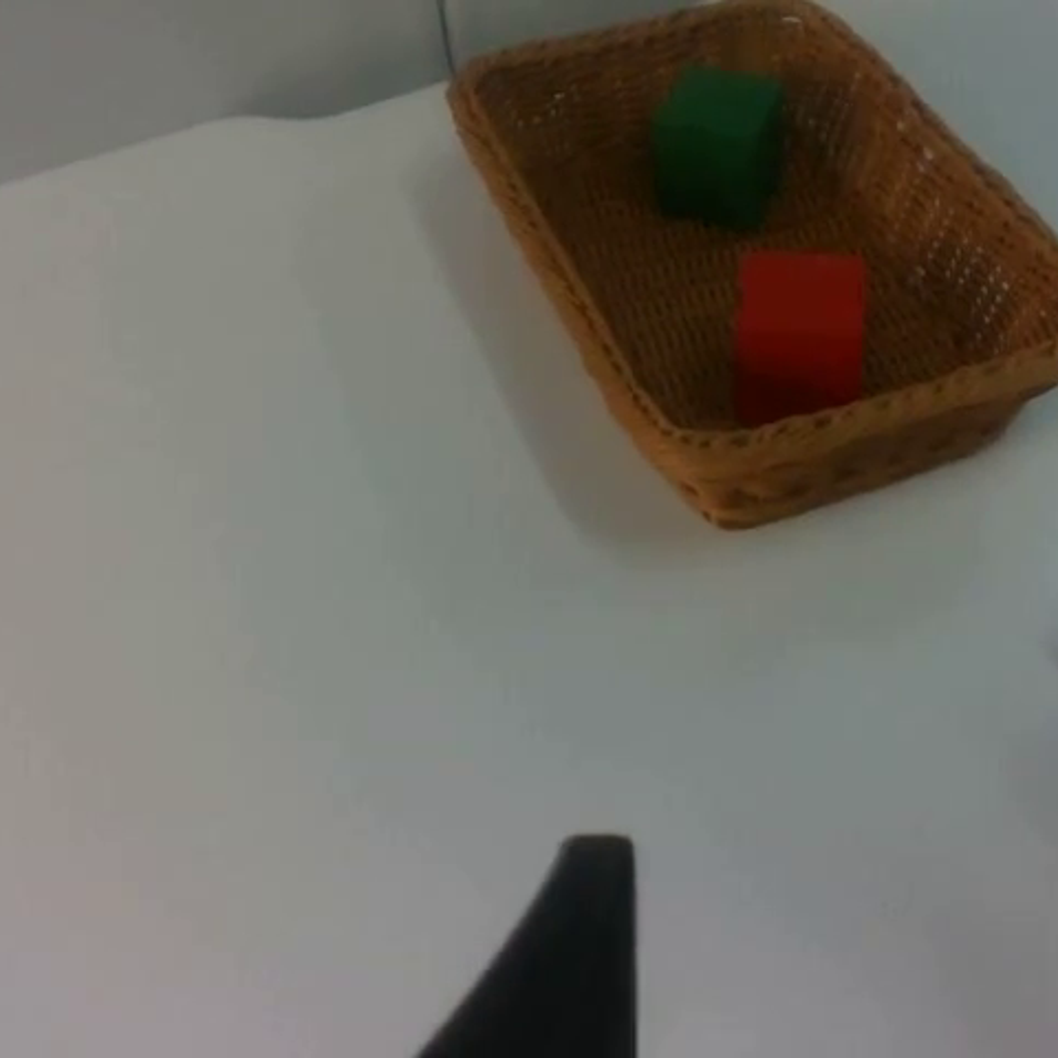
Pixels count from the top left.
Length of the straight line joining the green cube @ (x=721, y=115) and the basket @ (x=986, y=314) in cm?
approximately 14.7 centimeters
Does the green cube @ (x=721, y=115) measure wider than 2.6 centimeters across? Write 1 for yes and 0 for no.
1
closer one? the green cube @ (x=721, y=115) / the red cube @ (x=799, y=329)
the red cube
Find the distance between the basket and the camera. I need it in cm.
approximately 56.3 centimeters
